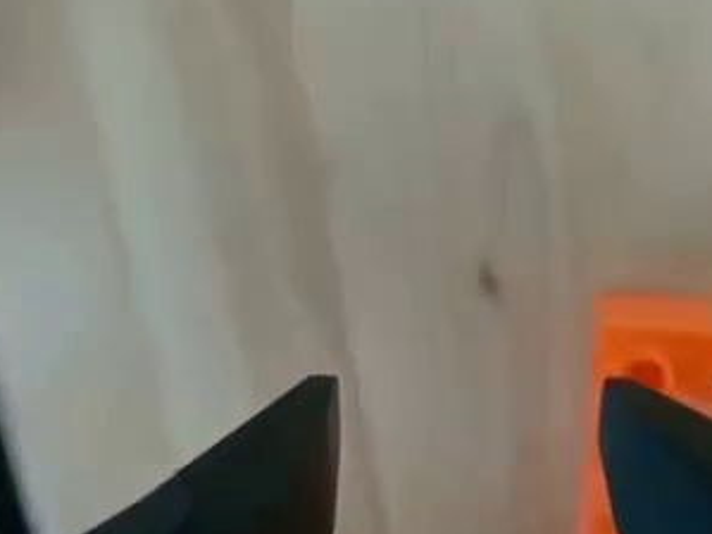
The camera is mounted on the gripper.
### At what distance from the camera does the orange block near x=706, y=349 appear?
Roughly 12.3 cm

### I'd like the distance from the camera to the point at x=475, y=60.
Roughly 14.0 cm

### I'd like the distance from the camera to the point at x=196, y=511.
Roughly 6.6 cm

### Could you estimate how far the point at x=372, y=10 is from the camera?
Roughly 14.4 cm

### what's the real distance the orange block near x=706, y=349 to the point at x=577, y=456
Roughly 3.8 cm

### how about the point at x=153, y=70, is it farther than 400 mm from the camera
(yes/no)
No

